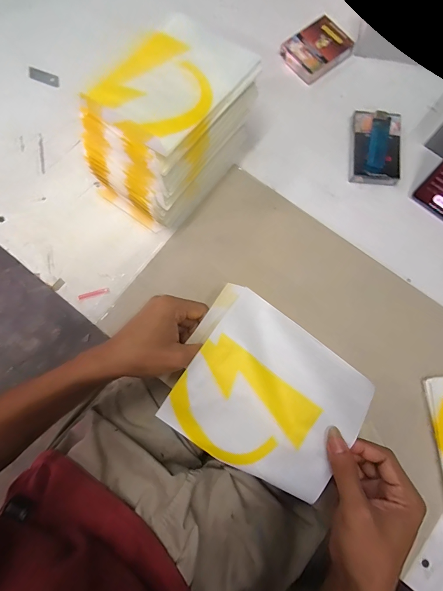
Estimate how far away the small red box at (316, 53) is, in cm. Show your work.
Opposite edges: (290, 69), (343, 31)
Actual size ~ 9.4 cm
Size in the image = sqrt((343 - 290)**2 + (69 - 31)**2) = 65 px
Focal length ~ 330 px
Distance from the camera = focal length * actual size / size in the image = 330 * 9.4 / 65 = 47.7 cm
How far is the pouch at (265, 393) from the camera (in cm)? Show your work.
Opposite edges: (189, 338), (351, 446)
Actual size ~ 19.9 cm
Size in the image = sqrt((351 - 189)**2 + (446 - 338)**2) = 195 px
Distance from the camera = focal length * actual size / size in the image = 330 * 19.9 / 195 = 33.7 cm
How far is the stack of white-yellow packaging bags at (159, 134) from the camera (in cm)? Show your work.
Opposite edges: (235, 44), (102, 195)
Actual size ~ 24.5 cm
Size in the image = sqrt((235 - 102)**2 + (195 - 44)**2) = 201 px
Distance from the camera = focal length * actual size / size in the image = 330 * 24.5 / 201 = 40.2 cm
